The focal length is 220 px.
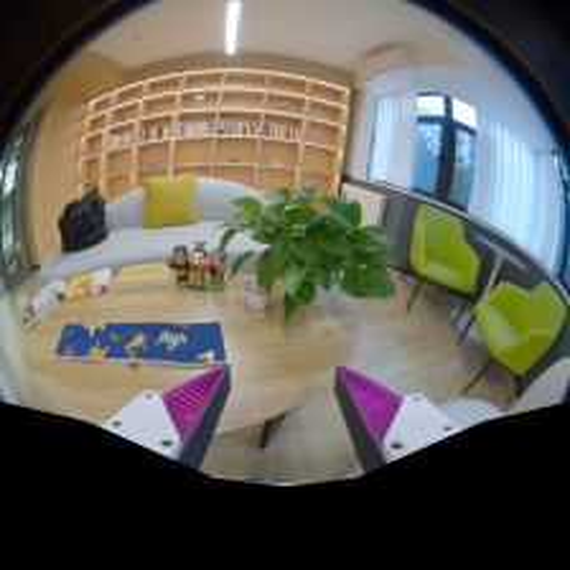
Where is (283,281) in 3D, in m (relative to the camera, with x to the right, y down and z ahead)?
(-0.003, -0.006, 0.405)

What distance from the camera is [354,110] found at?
2345 mm

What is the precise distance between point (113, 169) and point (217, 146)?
5.248ft

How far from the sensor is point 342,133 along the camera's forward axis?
254.7 centimetres

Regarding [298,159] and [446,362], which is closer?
[446,362]

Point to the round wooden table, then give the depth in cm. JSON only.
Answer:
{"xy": [293, 344], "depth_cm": 52.5}

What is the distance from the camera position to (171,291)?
64.0cm

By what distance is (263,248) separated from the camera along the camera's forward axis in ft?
3.874

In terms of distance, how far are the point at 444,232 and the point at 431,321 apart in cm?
86.5

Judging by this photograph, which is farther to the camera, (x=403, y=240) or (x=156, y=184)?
(x=403, y=240)

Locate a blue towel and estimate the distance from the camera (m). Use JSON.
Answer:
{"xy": [141, 339], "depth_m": 0.440}

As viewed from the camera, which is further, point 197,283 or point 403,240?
point 403,240

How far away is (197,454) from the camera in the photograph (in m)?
0.072

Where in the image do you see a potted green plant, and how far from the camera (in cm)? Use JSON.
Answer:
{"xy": [306, 243], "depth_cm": 46.1}

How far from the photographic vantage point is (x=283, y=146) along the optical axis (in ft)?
8.795

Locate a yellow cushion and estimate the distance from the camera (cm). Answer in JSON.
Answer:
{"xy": [171, 199], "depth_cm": 131.6}

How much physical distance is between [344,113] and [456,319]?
2941mm

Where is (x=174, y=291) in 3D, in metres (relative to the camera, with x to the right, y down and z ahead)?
(-0.350, 0.023, 0.642)

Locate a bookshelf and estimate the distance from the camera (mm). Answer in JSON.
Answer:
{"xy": [217, 128], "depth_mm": 2267}

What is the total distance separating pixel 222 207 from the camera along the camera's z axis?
5.077 ft

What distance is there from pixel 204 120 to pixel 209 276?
2729mm

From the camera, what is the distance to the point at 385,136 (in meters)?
2.329
